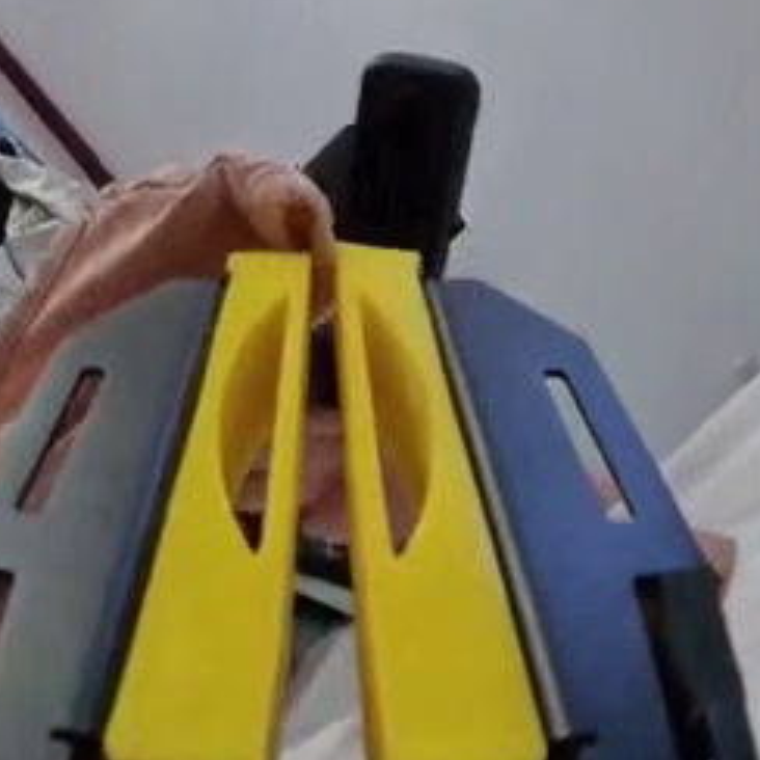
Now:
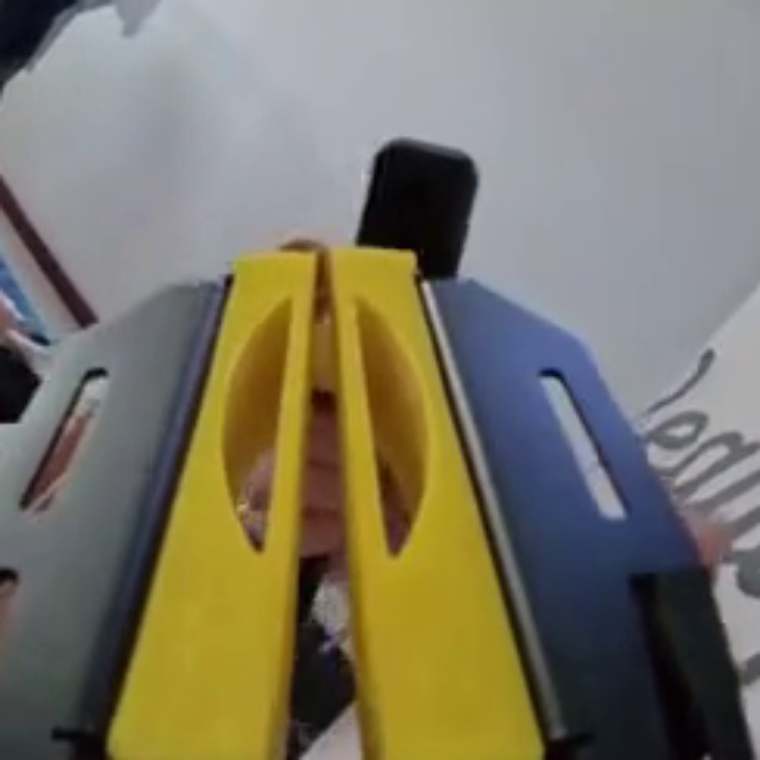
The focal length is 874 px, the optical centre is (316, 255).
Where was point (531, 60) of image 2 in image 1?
out of view
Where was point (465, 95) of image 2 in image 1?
out of view
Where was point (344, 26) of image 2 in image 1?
out of view
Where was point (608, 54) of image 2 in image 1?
out of view
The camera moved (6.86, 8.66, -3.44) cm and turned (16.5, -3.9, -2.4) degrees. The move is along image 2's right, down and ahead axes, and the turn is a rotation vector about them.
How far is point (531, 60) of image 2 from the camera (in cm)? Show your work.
Match in image 1: out of view, so can't triangulate
Estimated depth ≈ 418.2 cm
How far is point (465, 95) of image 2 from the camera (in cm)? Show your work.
Match in image 1: out of view, so can't triangulate
Estimated depth ≈ 426.9 cm
